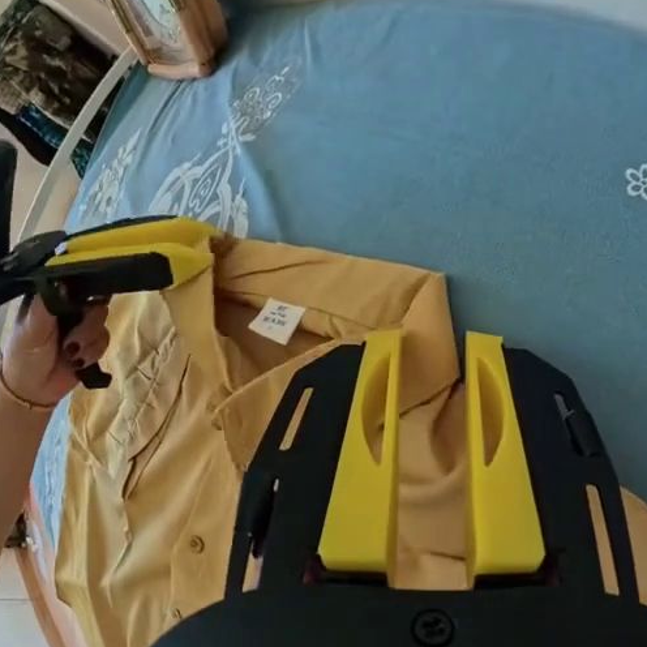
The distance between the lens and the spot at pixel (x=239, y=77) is 20.4 in.
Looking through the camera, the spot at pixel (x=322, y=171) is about 13.5 in away.
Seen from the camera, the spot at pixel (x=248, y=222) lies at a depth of 15.3 in.
